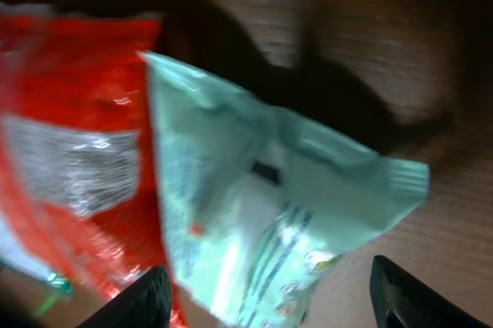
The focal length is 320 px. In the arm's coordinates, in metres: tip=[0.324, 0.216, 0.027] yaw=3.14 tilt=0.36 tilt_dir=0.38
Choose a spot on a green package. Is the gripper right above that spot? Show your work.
Green package: pixel (281, 194)
Going straight down, the gripper lands at: (267, 275)
Offset right in the picture ~ 0.003 m
Offset up in the picture ~ 0.031 m
Picture right, in the arm's axes = (cos(yaw), sin(yaw)) = (cos(3.14), sin(3.14)) = (-1.000, 0.002)
Picture up, in the arm's axes = (-sin(yaw), cos(yaw)) = (-0.002, -1.000)
Move = offset right * picture right + offset up * picture up = 0.003 * (-1.000, 0.002) + 0.031 * (-0.002, -1.000) = (-0.003, -0.031) m
Target = tip + move = (0.324, 0.216) + (-0.003, -0.031) = (0.321, 0.185) m
Length of the move = sqrt((-0.003)**2 + (-0.031)**2) = 0.031 m
Lined up (within 0.02 m)? 0.031 >= 0.02, so no
